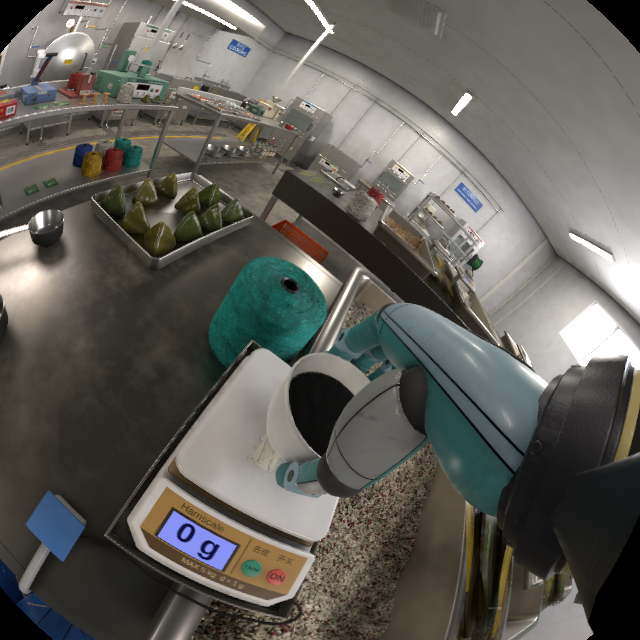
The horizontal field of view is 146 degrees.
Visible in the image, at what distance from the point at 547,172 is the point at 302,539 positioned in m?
4.258

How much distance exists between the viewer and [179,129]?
2.971m

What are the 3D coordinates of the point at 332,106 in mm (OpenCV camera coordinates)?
(270, -4608, 4041)

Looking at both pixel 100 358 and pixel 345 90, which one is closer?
pixel 100 358

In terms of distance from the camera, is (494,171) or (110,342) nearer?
(110,342)

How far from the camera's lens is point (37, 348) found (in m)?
0.202

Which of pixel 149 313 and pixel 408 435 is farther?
pixel 149 313

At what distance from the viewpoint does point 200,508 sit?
13.8 centimetres

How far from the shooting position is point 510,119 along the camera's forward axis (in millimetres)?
1743

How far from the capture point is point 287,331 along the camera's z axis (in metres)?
0.343

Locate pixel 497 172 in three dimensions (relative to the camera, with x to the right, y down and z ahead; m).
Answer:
(3.740, -3.108, 3.709)

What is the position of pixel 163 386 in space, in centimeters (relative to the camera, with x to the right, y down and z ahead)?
(-23.8, 10.1, 32.1)

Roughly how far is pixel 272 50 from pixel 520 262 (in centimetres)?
779.9

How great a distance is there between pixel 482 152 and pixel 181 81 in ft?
18.739

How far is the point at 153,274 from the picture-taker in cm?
42.1

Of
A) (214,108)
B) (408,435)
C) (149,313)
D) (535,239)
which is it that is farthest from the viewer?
(535,239)

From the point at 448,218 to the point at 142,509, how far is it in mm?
5890

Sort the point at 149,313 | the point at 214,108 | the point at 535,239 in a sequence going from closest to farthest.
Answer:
1. the point at 149,313
2. the point at 214,108
3. the point at 535,239

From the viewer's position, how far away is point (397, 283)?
1.584 metres

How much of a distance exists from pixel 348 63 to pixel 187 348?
249.29 inches

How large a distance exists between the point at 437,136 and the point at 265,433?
19.067 feet

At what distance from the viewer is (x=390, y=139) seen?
4144 mm

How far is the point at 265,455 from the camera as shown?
0.193m
